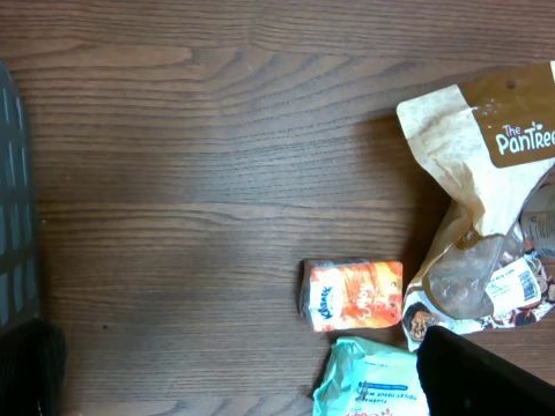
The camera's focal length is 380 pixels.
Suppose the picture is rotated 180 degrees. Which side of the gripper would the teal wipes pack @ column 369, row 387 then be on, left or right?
left
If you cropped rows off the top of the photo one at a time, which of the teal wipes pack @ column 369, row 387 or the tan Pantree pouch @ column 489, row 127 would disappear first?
the tan Pantree pouch
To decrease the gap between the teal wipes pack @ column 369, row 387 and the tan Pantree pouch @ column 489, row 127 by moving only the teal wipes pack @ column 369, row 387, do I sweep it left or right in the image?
right
